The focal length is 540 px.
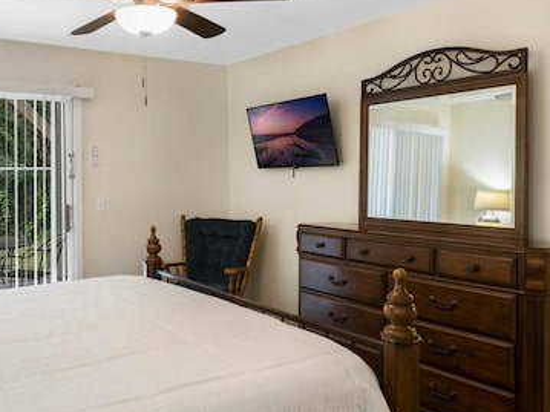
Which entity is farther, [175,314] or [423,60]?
[423,60]

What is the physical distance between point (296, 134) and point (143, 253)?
1.68 meters

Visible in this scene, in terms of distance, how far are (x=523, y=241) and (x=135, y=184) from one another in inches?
117

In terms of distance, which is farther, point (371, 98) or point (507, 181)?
point (371, 98)

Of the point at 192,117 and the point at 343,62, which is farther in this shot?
the point at 192,117

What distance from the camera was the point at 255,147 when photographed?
4773 millimetres

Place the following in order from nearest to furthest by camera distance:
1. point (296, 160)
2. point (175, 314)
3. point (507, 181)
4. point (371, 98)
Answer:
point (175, 314)
point (507, 181)
point (371, 98)
point (296, 160)

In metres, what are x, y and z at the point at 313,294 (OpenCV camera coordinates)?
(0.24, 0.60, 3.80)

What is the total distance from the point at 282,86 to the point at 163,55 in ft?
3.58

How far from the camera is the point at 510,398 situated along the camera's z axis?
2.80 m

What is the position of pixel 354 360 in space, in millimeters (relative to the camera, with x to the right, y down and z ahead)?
(263, 526, 1957)

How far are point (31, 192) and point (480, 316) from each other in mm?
3215

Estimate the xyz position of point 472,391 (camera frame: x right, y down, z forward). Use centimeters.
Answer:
(96, 91, 294)

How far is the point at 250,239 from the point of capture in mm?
4577

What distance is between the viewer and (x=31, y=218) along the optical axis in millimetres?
4071

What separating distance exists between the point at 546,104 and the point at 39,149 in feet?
11.3

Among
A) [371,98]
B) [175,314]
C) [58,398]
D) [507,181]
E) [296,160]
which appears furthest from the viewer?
[296,160]

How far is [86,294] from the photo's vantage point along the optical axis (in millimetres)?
2687

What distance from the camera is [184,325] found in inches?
87.3

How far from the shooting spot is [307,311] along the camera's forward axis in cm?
385

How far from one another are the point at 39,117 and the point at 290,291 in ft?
8.25

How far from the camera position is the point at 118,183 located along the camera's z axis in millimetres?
4482

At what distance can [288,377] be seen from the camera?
174 cm
